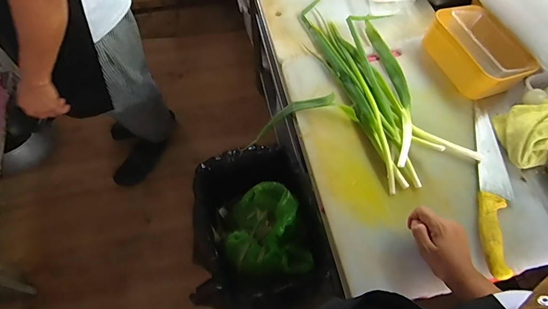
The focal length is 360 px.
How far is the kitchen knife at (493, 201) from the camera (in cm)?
62.3
